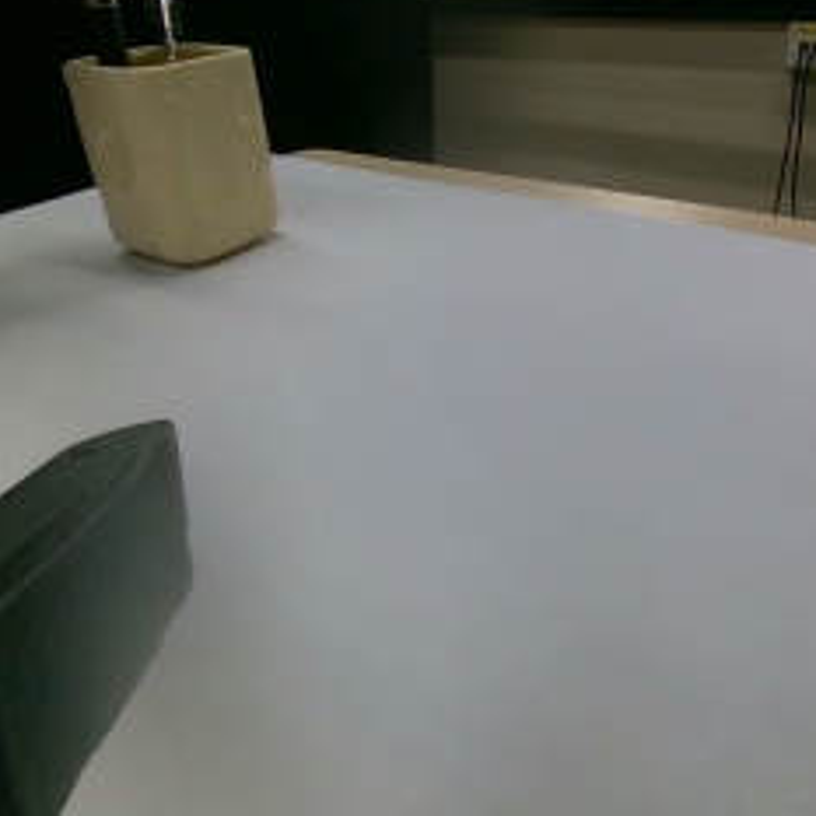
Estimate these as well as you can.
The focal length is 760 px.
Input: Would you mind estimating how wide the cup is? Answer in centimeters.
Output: 9.8 cm
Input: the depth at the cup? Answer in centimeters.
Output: 40.1 cm
